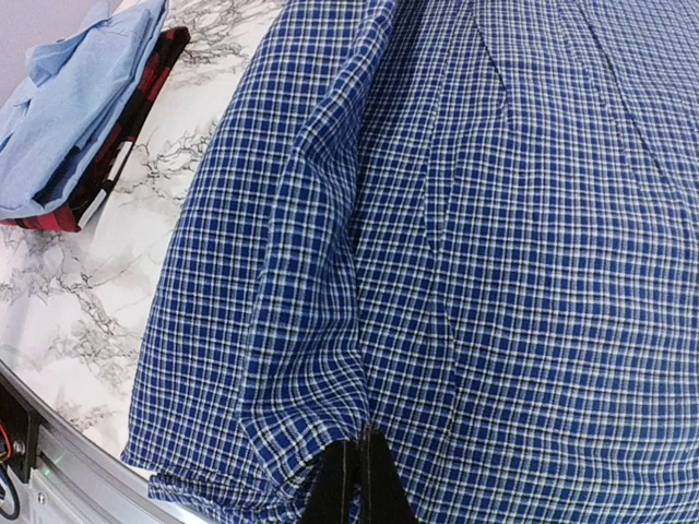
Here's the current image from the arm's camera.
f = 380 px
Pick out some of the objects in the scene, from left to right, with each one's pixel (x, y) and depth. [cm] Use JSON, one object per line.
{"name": "folded light blue shirt", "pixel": [75, 88], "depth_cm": 23.4}
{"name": "folded red plaid shirt", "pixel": [99, 178], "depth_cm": 24.7}

